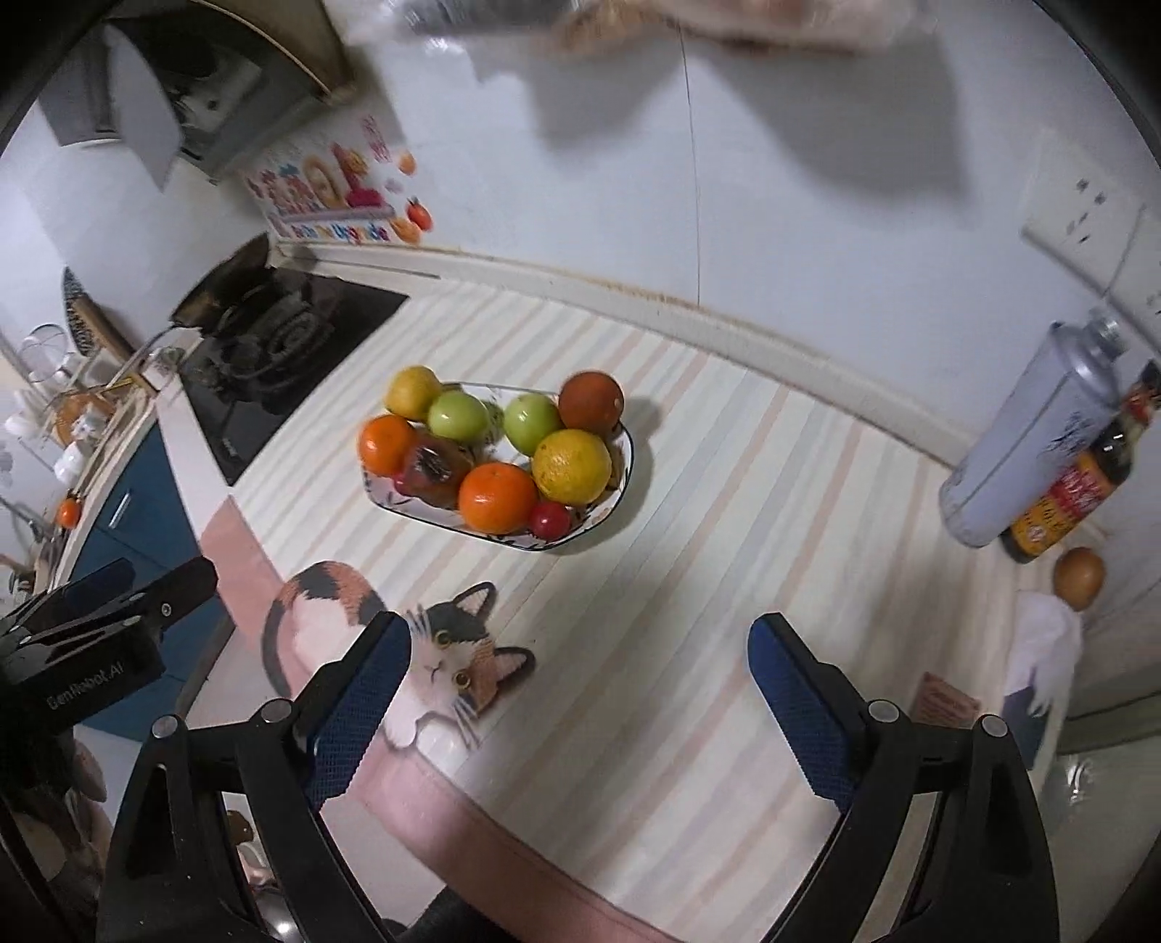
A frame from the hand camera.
the small orange at pixel [498, 492] vs the oval patterned plate closest ... small orange
the small orange at pixel [498, 492] breadth (cm) ... 6.0
